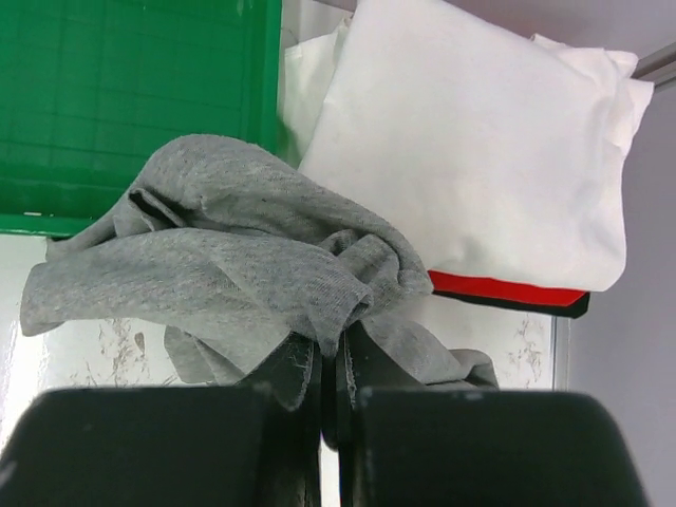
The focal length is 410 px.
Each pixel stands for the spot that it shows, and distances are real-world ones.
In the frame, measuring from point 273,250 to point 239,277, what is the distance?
13mm

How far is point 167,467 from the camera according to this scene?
0.099 feet

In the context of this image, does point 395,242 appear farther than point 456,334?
No

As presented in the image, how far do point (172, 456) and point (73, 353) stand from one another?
0.34 metres

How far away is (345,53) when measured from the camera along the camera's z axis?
0.29 meters

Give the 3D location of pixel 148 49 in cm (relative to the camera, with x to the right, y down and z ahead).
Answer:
(-15.5, -16.9, 33.7)

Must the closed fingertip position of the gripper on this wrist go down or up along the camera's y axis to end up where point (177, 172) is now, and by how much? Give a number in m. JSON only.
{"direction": "up", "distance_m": 0.051}

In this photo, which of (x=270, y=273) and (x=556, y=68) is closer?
(x=270, y=273)

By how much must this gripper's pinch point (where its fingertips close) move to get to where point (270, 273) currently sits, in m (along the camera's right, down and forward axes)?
(-0.017, -0.015, -0.028)

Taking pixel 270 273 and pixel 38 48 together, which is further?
pixel 38 48

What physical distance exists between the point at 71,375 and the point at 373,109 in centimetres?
29.3

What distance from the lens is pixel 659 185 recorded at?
423 millimetres

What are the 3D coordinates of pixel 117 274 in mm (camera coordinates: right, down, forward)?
(-73, 7, 137)

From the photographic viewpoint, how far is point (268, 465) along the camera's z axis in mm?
40

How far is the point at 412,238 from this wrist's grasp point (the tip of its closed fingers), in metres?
0.13

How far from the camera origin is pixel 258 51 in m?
0.33

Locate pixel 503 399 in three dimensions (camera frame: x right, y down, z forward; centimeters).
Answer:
(1.4, 1.2, 3.3)

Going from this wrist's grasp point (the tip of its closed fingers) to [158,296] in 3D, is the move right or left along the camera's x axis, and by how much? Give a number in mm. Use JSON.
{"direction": "left", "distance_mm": 55}

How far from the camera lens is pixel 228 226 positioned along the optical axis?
0.15m

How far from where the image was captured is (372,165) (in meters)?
0.27

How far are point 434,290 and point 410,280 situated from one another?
19.8 cm

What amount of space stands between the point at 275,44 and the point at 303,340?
0.27 m

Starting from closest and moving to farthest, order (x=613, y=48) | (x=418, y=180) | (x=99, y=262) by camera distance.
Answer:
(x=99, y=262), (x=418, y=180), (x=613, y=48)

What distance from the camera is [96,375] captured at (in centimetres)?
31.0

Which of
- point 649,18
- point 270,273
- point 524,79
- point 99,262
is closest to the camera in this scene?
point 270,273

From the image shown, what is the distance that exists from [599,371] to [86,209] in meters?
0.53

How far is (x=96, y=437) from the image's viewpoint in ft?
0.10
